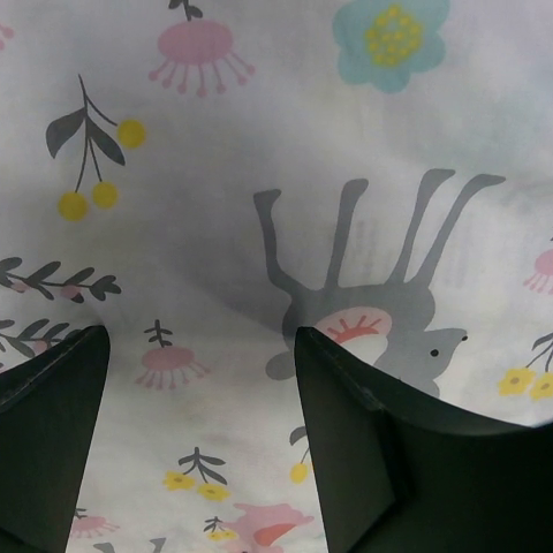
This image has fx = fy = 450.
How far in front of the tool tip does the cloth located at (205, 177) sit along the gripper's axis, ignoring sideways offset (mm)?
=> Roughly 19mm.
